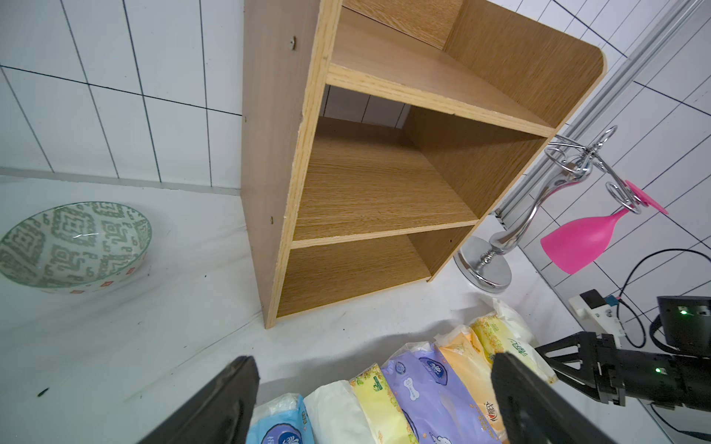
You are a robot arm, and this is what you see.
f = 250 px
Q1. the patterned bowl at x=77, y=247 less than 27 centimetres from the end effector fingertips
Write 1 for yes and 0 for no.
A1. 0

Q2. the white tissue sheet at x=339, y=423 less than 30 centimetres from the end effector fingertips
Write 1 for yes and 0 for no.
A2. 1

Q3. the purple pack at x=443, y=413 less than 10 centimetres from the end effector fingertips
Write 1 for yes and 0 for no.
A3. 0

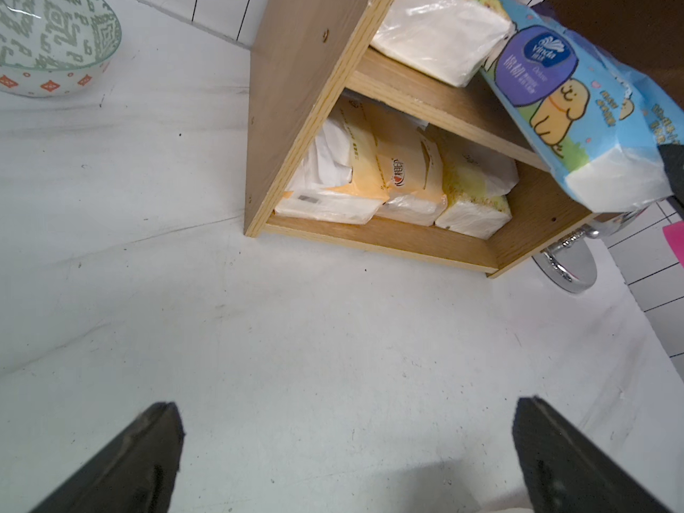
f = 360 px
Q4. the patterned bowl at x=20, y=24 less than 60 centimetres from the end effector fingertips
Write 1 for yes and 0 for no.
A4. 1

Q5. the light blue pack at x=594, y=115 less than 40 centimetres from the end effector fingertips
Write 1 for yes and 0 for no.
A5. 1

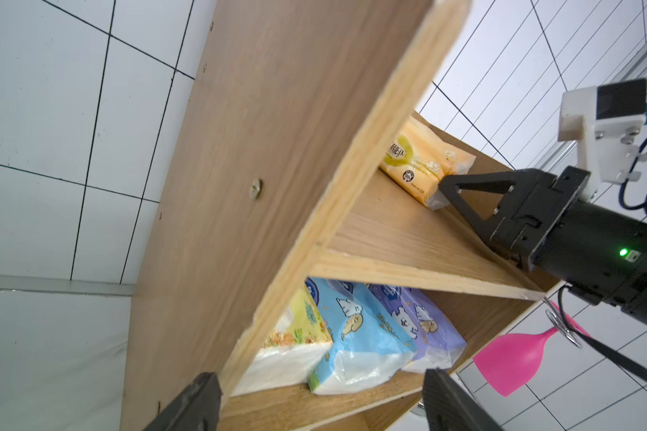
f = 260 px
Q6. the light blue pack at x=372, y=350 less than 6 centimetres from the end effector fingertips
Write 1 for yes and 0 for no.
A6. 0

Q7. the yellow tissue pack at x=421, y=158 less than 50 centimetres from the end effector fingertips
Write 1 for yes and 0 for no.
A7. 1

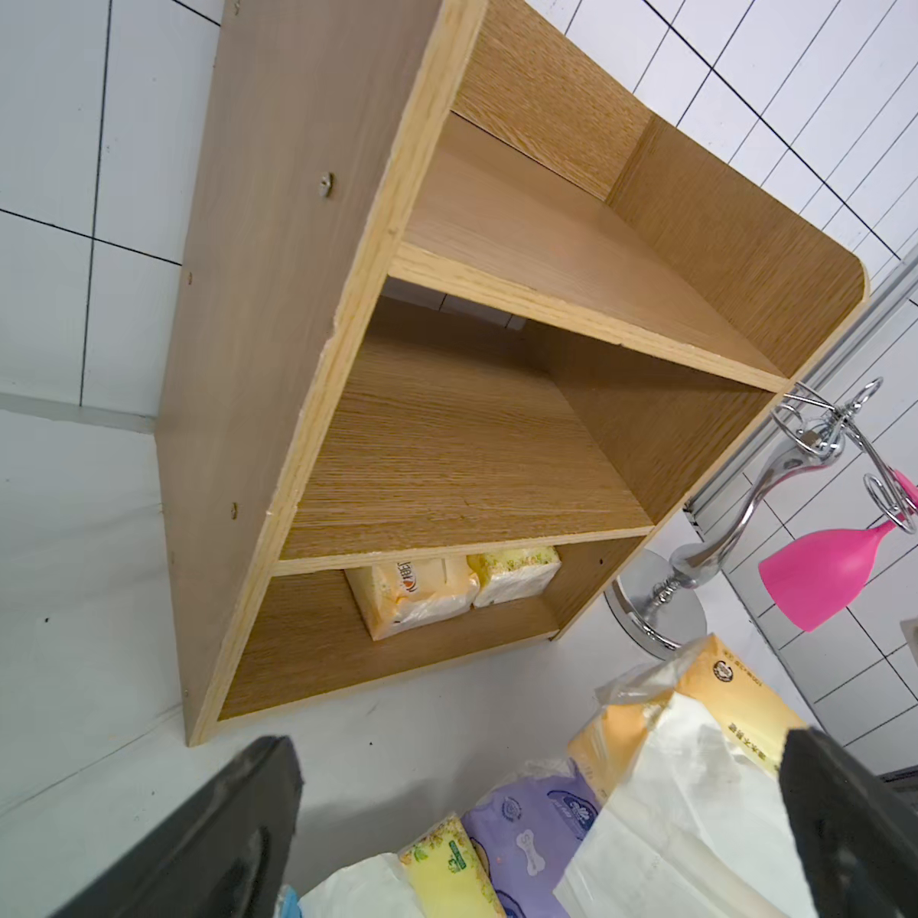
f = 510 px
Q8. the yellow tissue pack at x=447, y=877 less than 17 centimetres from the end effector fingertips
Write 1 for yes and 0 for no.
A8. 0

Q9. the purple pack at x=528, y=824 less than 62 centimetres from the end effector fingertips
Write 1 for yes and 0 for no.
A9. 1

